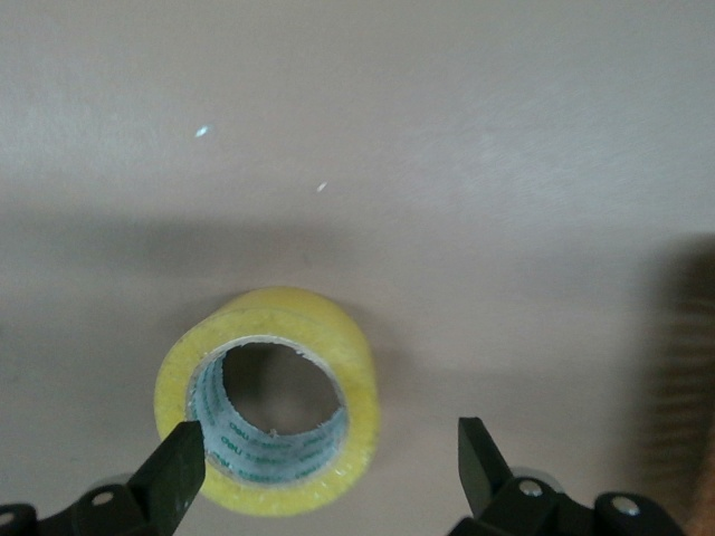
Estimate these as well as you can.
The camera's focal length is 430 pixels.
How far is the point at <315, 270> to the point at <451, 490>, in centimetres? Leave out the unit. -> 15.3
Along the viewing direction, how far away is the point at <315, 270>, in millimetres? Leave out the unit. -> 236
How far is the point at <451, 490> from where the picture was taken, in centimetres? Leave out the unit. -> 25.4
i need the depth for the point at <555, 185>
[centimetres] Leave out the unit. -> 22.8
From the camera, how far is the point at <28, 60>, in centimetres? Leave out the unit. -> 22.0
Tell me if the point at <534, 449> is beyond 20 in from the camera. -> no
